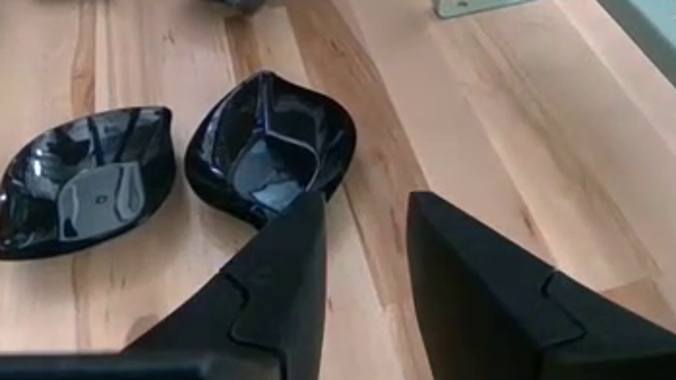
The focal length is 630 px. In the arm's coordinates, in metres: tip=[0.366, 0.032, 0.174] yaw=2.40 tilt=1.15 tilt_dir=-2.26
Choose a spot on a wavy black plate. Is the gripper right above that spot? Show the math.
Wavy black plate: at (270, 152)
Going straight down, the gripper lands: below the image
Offset right in the image ≈ -0.051 m
Offset up in the image ≈ 0.156 m
Image right, in the arm's axes = (cos(yaw), sin(yaw)) = (cos(2.40), sin(2.40)) = (-0.737, 0.675)
Image up, in the arm's axes = (-sin(yaw), cos(yaw)) = (-0.675, -0.737)
Move = offset right · image right + offset up · image up = -0.051 · (-0.737, 0.675) + 0.156 · (-0.675, -0.737) = (-0.068, -0.149) m
New position = tip + move = (0.366, 0.032) + (-0.068, -0.149) = (0.298, -0.117) m
Distance to move = √((-0.068)² + (-0.149)²) = 0.164 m
Lined up (within 0.02 m)? 0.164 ≥ 0.02, so no
